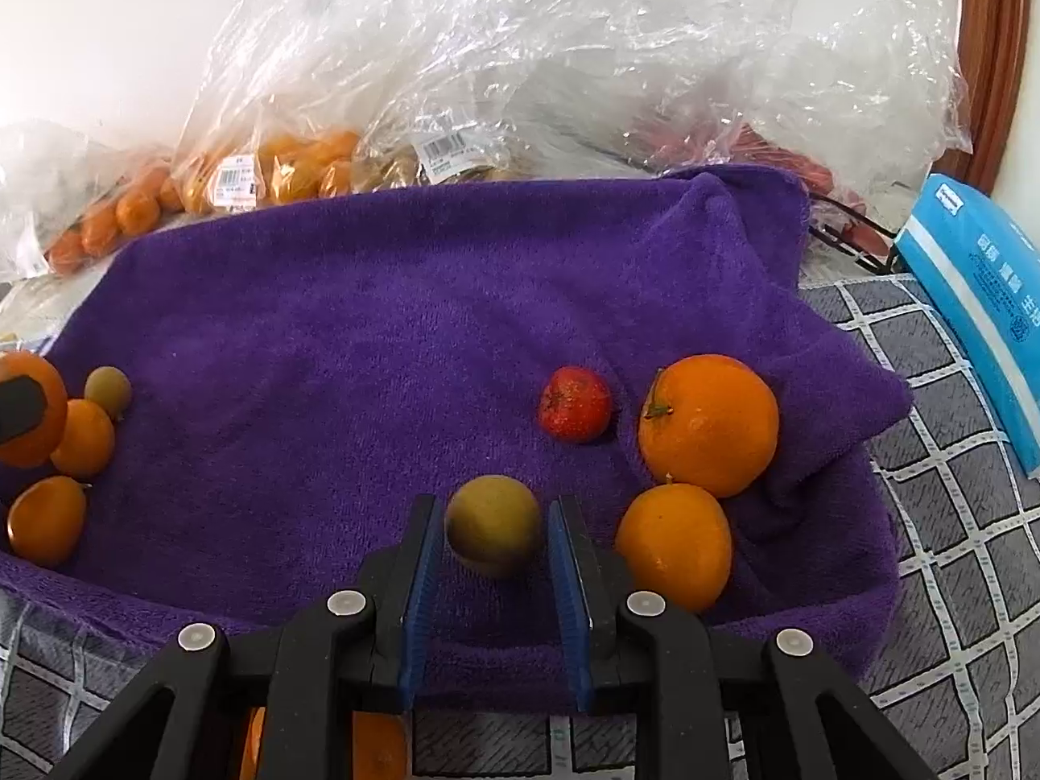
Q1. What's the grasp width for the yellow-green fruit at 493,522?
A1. ~2.3 cm

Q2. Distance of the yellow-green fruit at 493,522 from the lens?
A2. ~10.7 cm

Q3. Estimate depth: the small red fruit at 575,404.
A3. ~14.9 cm

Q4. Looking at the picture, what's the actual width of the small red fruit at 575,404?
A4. ~2.4 cm

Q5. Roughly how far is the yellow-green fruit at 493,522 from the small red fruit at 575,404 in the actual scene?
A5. ~5.4 cm

